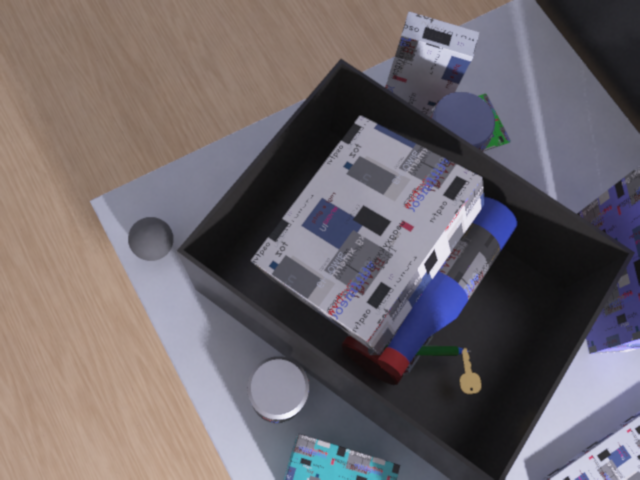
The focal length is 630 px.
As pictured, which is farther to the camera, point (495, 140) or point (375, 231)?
point (495, 140)

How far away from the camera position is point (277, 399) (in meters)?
0.668

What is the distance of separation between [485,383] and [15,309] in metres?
1.320

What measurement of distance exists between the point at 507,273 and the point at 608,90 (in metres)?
0.364

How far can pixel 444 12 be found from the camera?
80.76 inches

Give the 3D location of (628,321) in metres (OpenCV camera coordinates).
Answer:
(0.360, 0.095, 0.738)

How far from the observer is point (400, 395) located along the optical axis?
796 mm

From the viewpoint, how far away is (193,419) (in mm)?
1603

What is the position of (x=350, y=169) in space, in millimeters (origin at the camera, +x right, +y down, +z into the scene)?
(34, -78, 697)

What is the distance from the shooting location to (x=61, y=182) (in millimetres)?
1776

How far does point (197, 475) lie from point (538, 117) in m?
1.169

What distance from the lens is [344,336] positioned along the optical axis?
0.814 meters

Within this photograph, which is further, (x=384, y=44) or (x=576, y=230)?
(x=384, y=44)

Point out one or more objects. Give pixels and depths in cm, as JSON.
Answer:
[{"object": "key", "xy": [469, 377], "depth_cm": 75.2}, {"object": "box", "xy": [371, 231], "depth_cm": 66.2}]

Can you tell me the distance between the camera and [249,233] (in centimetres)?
84.8

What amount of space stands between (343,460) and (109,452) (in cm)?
106.9

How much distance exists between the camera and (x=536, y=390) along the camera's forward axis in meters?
0.683

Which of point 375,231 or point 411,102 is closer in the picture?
point 375,231
